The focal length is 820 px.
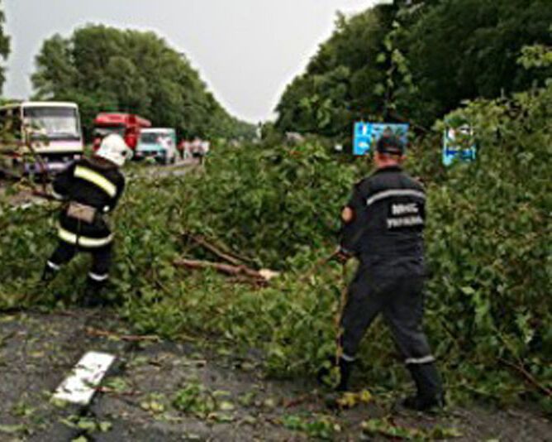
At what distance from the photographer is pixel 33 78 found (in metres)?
72.2

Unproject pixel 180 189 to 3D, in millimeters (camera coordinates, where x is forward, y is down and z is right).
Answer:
(8484, -319, -983)

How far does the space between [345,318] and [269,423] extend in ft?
2.50

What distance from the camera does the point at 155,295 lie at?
6.46m

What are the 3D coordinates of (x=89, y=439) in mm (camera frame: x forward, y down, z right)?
(4043, 1072, -914)

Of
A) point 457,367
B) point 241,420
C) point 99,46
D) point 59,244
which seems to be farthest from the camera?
point 99,46

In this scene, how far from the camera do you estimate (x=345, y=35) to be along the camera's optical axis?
5531 cm

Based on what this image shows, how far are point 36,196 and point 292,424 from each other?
3.81 meters

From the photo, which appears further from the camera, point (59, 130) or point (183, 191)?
point (59, 130)

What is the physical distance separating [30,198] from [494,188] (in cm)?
412

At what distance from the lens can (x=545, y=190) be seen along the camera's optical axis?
5.87m

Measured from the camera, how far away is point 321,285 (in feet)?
18.5

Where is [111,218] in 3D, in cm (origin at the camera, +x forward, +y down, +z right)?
(719, -2, -143)

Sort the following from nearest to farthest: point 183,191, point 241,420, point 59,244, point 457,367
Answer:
point 241,420, point 457,367, point 59,244, point 183,191

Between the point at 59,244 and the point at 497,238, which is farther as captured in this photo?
the point at 59,244

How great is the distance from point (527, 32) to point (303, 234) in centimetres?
1920

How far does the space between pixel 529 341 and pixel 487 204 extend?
120 centimetres

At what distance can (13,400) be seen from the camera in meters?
4.46

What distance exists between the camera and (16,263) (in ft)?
22.9

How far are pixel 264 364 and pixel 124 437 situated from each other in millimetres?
1452

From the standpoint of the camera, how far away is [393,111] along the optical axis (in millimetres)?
8180

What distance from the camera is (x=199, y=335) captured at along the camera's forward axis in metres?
5.92

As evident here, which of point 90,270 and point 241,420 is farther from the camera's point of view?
point 90,270
